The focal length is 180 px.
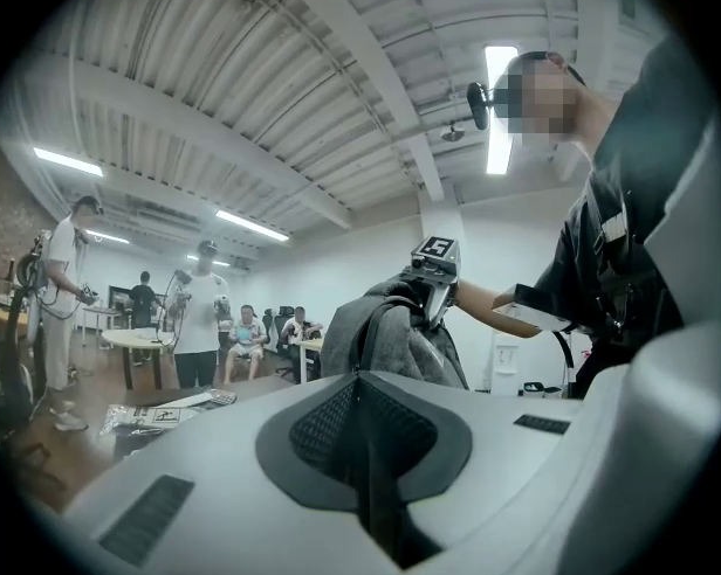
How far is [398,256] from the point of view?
8.276ft

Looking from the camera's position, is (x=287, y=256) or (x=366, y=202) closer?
(x=366, y=202)

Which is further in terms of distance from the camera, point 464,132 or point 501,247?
point 501,247

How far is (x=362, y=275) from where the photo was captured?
2.783 metres

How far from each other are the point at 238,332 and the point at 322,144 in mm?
2694

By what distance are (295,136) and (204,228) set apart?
3.039 meters

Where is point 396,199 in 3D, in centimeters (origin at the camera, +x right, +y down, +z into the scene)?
(56.1, -137.6, 256.4)

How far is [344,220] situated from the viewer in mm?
2762

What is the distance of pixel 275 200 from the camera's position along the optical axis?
246.1 centimetres

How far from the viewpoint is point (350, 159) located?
178.7cm

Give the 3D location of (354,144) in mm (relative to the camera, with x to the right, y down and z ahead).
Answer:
(-62, -1530, 1578)

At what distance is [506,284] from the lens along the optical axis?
1823mm

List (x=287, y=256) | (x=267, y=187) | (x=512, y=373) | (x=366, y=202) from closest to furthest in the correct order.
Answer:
(x=512, y=373) < (x=267, y=187) < (x=366, y=202) < (x=287, y=256)

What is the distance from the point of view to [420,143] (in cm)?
123.7

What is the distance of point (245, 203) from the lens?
244.7cm

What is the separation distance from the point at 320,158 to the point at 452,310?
240.8 centimetres

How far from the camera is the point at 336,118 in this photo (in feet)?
4.140

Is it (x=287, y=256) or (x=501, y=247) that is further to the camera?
(x=287, y=256)

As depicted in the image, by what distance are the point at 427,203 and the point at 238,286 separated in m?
5.028

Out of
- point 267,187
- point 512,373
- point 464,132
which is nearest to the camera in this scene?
point 464,132

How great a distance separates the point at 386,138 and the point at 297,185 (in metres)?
1.183

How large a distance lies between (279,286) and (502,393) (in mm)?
4222

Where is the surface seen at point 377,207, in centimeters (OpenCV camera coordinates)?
(27.8, -129.9, 271.5)
